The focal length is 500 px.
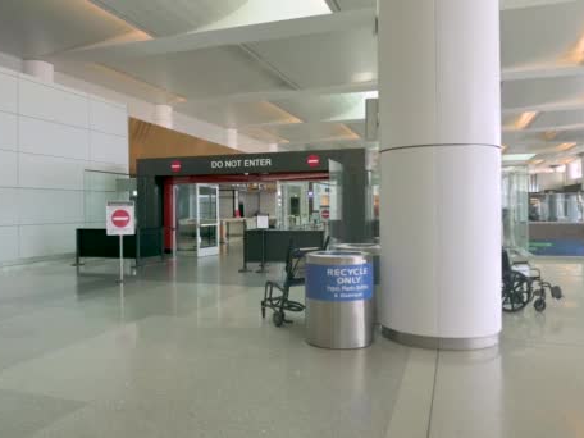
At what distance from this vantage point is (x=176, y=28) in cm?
1101

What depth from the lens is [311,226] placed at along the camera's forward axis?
13124mm

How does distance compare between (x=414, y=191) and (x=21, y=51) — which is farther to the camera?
(x=21, y=51)

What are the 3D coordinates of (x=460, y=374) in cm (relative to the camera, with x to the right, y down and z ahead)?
(124, 114, 372)

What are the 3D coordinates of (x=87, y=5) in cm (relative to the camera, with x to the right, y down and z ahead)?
(-418, -436, 999)

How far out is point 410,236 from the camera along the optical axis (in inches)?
178

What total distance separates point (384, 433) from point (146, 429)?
1.31 metres

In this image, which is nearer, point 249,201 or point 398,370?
point 398,370

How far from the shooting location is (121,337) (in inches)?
187

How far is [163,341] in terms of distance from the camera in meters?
4.61

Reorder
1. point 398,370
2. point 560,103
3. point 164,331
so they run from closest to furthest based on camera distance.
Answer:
point 398,370, point 164,331, point 560,103

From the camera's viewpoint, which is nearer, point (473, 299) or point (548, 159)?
point (473, 299)

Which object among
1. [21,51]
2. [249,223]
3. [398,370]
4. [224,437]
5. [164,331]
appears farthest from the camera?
[249,223]

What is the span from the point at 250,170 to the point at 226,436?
8.56 metres

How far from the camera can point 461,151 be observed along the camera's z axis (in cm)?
435

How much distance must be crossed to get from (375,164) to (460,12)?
6942mm

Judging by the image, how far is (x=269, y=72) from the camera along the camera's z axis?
1478 cm

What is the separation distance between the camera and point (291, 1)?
10.6m

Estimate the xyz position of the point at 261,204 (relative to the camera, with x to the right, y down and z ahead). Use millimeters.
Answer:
(-1874, -909, 30633)

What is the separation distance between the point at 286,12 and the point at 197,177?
14.6 feet

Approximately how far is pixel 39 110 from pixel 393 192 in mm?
9775

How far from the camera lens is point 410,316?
450 centimetres

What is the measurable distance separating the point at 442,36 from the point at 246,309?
375 cm
